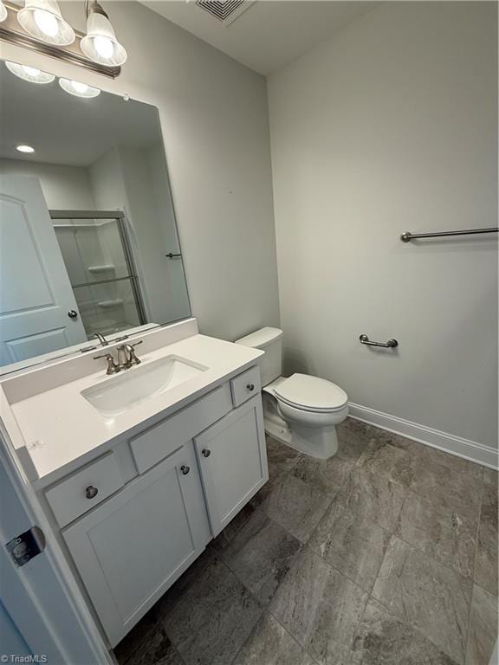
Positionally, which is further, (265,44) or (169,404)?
(265,44)

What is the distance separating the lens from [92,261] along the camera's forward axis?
119cm

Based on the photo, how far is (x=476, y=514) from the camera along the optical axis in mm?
1311

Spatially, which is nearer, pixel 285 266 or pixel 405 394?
pixel 405 394

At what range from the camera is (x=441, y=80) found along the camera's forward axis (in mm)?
1246

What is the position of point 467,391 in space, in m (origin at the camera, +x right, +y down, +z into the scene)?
(1.22, 0.33, 1.54)

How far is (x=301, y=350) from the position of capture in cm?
221

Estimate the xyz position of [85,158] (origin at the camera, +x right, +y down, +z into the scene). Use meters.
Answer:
(-0.68, -0.72, 1.13)

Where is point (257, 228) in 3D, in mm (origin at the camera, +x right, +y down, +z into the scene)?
(57, -726, 1913)

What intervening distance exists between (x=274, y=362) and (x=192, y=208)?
108 centimetres

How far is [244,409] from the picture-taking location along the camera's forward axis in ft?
4.02

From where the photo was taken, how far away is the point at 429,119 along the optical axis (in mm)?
1313

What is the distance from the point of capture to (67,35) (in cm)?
94

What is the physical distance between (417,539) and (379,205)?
168 centimetres

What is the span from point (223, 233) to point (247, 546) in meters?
1.66

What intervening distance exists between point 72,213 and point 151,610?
63.5 inches

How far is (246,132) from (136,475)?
193cm

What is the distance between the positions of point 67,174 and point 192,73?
90 cm

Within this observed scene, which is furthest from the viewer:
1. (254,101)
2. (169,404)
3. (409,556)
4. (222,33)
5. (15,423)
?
(254,101)

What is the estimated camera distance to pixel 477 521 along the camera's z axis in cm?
128

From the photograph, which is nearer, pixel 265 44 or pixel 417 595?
pixel 417 595

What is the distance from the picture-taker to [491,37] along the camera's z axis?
1.12 meters

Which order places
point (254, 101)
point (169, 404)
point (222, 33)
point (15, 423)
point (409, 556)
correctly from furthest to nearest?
point (254, 101)
point (222, 33)
point (409, 556)
point (169, 404)
point (15, 423)
